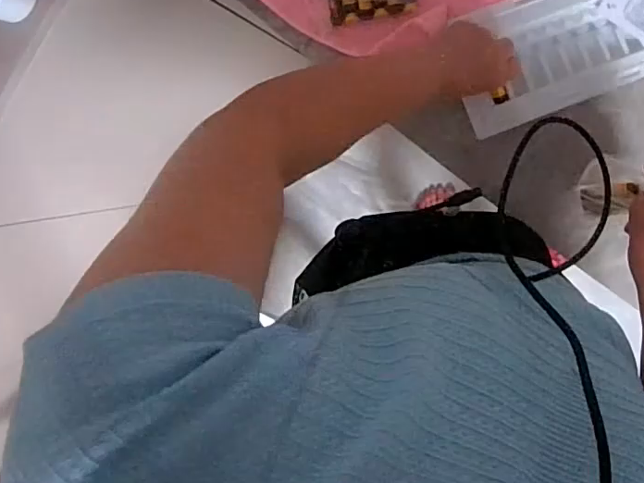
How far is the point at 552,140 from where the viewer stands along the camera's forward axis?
2.058ft

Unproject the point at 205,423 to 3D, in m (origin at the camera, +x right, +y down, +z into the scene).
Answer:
(-0.048, 0.074, 0.220)

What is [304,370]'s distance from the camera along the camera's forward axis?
0.262m

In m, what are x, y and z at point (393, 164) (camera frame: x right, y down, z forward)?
(0.182, -0.195, 1.443)

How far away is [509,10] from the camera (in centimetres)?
61.3

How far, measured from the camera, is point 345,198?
1437 mm

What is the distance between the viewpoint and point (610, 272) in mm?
653

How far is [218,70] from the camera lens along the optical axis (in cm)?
65.8

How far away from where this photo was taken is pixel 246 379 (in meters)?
0.244

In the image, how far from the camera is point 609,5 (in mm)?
576

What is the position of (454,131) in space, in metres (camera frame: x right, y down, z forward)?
(0.154, -0.127, 0.645)

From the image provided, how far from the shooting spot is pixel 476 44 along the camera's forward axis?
20.39 inches
